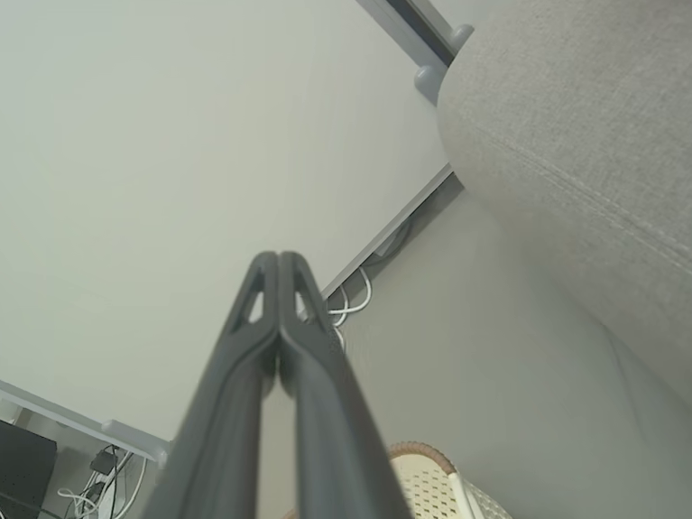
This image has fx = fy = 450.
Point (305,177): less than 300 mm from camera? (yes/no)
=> No
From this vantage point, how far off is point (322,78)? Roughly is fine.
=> 684 mm
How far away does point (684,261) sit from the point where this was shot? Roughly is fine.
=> 207 mm
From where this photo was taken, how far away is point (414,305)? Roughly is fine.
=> 807 mm
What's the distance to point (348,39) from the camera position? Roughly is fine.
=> 665 mm
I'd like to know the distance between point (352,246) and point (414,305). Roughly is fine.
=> 158 mm
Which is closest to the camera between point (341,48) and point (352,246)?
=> Point (341,48)
